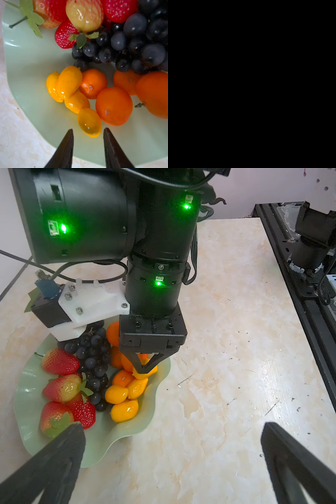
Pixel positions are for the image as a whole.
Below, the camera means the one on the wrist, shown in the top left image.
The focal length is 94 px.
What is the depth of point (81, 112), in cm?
10.9
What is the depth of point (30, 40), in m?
0.120
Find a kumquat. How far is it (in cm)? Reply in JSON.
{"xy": [89, 122], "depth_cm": 10.0}
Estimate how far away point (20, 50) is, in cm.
11.9
